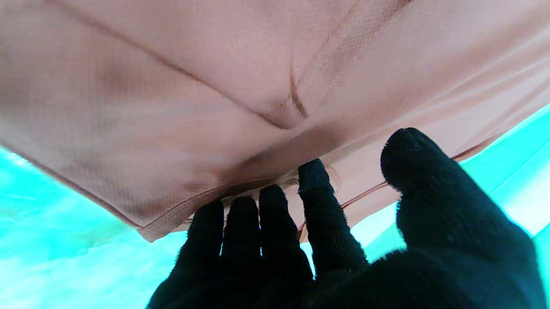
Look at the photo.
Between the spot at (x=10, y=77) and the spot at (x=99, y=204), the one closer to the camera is the spot at (x=10, y=77).
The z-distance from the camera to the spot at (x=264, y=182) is 141 millimeters.
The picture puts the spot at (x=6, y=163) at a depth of 81 millimeters.
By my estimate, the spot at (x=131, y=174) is 100 millimeters from the camera.
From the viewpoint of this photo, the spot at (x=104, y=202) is 107 millimeters away.
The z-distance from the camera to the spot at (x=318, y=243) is 102 millimeters.
